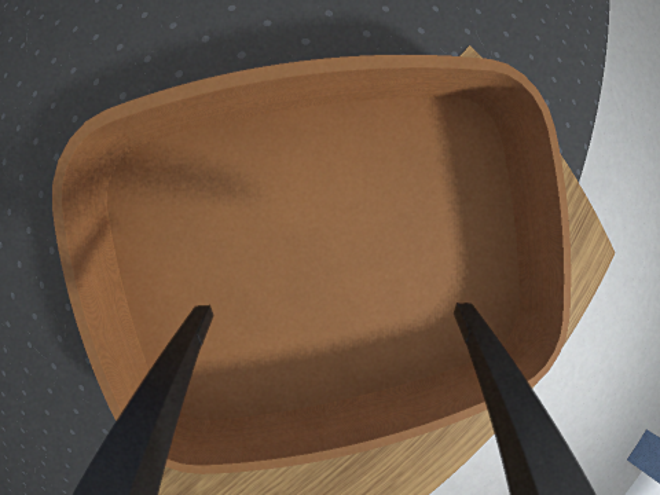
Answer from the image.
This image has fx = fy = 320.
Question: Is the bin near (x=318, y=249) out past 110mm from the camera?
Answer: yep

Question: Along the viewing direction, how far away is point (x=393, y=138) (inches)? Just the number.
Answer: 7.4

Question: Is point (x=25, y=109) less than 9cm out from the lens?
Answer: nope

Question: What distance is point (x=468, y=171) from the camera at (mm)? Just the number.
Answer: 197

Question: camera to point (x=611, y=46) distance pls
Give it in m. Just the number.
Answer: 1.000

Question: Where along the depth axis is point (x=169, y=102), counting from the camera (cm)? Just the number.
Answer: 12.4

